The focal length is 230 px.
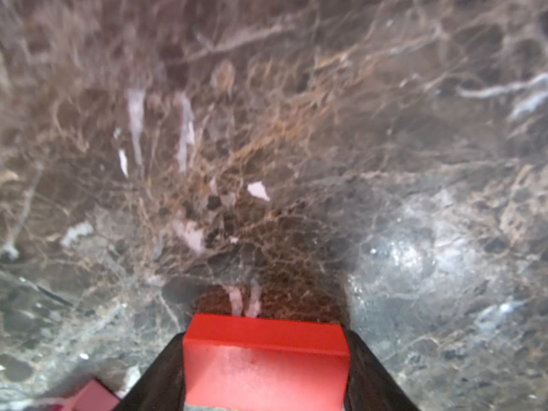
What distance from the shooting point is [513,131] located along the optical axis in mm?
79

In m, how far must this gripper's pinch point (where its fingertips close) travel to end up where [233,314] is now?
0.016

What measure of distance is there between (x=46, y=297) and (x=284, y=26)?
0.137 metres

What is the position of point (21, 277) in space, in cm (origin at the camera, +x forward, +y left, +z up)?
(9.2, 10.9, -2.9)

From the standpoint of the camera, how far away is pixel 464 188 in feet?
0.272

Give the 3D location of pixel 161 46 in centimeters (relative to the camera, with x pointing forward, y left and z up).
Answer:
(7.3, 3.6, 4.8)

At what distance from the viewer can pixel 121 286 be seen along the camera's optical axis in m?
0.093

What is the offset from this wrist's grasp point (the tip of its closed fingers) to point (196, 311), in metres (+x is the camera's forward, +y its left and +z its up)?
(0.001, 0.028, 0.011)

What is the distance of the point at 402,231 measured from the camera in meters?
0.087

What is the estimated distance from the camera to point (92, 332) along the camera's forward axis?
0.321ft

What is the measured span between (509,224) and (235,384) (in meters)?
0.112

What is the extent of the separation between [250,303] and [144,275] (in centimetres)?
4.5

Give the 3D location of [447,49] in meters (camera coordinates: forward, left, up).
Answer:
(0.074, -0.052, 0.044)

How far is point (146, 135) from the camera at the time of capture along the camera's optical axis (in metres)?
0.079

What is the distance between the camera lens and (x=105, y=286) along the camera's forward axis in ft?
0.304

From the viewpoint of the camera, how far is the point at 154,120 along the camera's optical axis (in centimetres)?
7.8

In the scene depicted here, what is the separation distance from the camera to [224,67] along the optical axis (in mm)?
74

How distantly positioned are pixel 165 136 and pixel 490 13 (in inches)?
4.13

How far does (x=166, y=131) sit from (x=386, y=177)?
0.078 meters

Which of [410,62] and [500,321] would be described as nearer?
[410,62]

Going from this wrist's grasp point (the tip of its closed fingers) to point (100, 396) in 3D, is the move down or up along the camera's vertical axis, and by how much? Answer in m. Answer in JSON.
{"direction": "down", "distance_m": 0.030}

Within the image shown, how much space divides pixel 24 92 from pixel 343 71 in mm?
109

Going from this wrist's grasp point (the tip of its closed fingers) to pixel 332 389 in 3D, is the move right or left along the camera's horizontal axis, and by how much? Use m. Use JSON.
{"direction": "right", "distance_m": 0.026}
